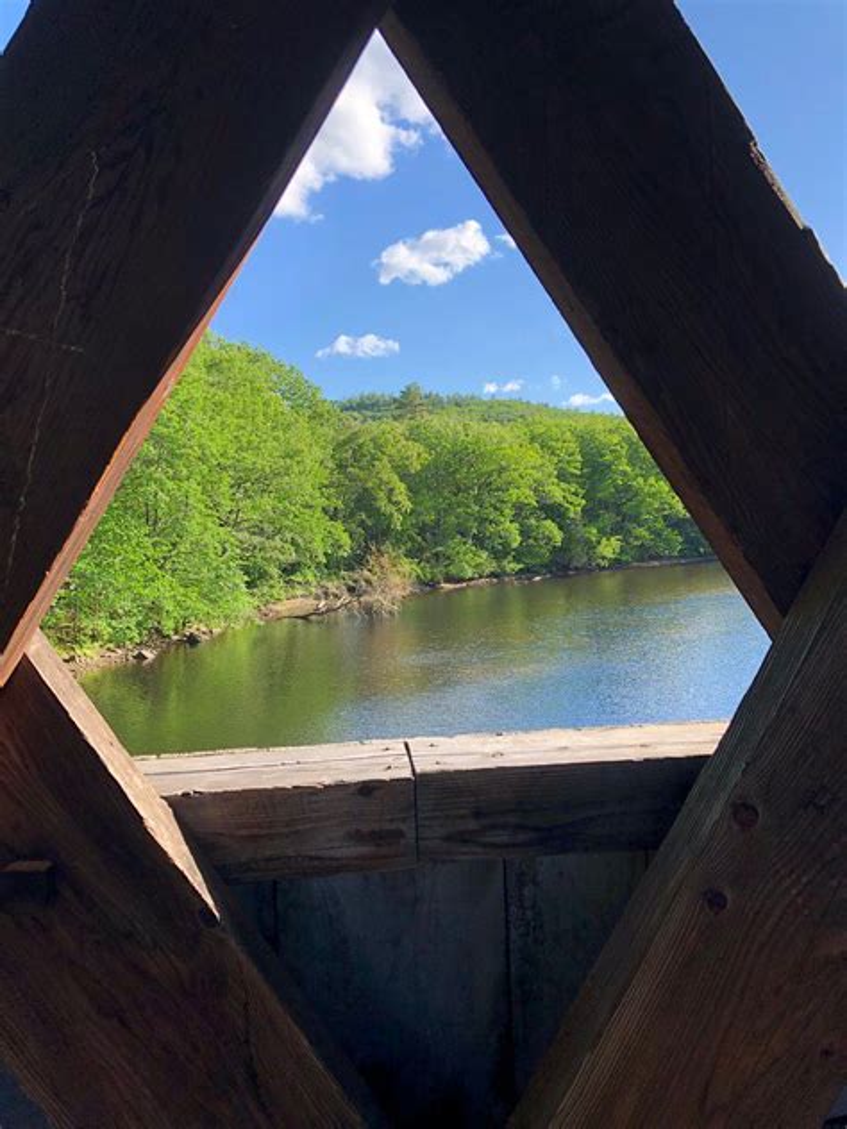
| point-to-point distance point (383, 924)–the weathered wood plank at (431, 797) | 25 centimeters |
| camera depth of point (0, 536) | 182 centimeters |
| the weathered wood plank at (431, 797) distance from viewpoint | 189 centimeters |
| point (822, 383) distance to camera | 182 centimeters |
